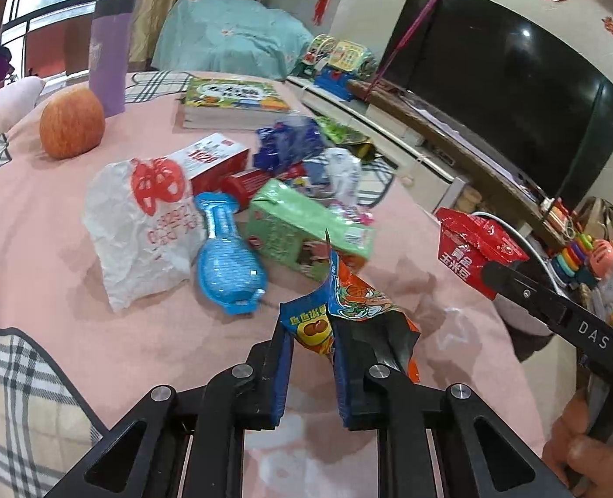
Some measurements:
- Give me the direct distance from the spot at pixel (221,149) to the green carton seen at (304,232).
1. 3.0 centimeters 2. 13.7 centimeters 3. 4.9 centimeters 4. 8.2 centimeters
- 2.
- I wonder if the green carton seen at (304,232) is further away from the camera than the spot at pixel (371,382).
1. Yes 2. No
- 1.
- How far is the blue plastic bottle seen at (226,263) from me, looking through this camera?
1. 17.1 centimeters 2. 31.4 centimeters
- 1.
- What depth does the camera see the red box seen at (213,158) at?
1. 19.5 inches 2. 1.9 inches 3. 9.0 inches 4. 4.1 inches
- 3.
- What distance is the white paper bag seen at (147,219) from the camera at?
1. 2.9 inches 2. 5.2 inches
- 2.
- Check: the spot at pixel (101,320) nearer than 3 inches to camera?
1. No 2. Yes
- 1.
